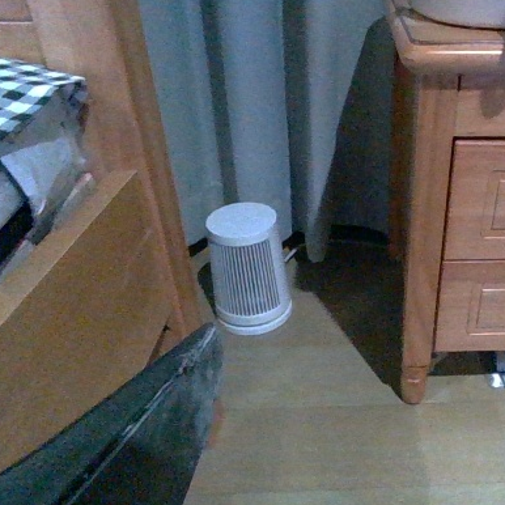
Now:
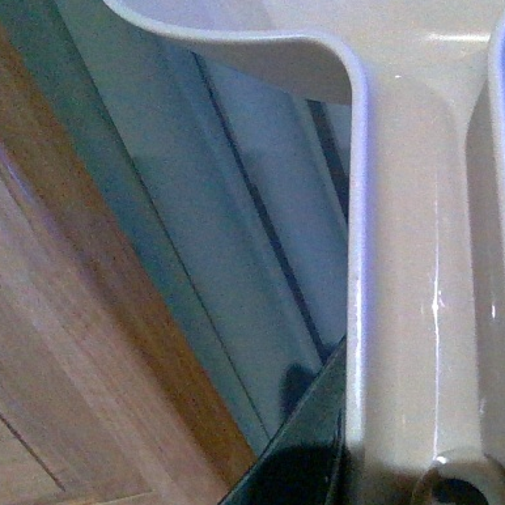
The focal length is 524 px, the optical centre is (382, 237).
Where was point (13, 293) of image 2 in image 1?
out of view
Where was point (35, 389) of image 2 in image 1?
out of view
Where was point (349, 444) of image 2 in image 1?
on the gripper
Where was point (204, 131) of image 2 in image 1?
out of view
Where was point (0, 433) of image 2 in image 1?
out of view
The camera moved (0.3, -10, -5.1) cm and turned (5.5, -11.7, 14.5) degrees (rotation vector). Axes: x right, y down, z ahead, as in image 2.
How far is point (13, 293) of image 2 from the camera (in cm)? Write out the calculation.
Same point in image 1: out of view, so can't triangulate
Estimated depth ≈ 34.5 cm
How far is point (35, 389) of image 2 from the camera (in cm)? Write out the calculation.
Same point in image 1: out of view, so can't triangulate
Estimated depth ≈ 38.9 cm
